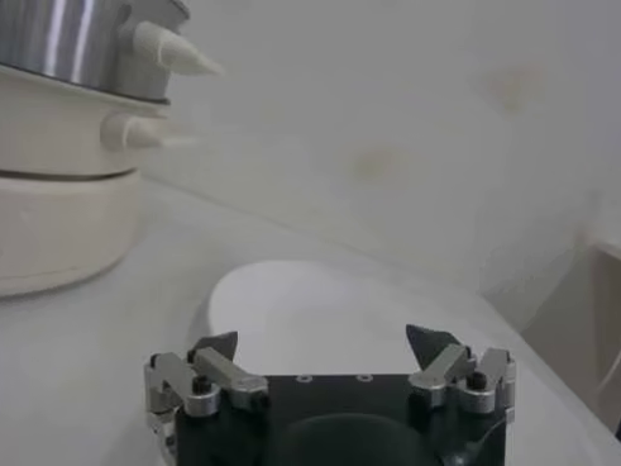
Which one is more in the foreground, the point at (x=348, y=434) or the point at (x=316, y=75)? Answer: the point at (x=348, y=434)
Report the depth value at the point at (x=431, y=115). A rough figure will do. Answer: around 0.64 m
Estimate the true distance between the point at (x=402, y=65) and the point at (x=316, y=75). A rough figure will do. Answer: around 0.13 m
Determine the distance from the point at (x=280, y=340) to the point at (x=431, y=115). A rough figure will do. Answer: around 0.46 m
Give me the direct distance from the point at (x=272, y=371) to the point at (x=348, y=434). A rough figure will do. Answer: around 0.17 m
Is the gap between the camera and the point at (x=280, y=340) smaller than 0.8 m? True or false? Answer: true
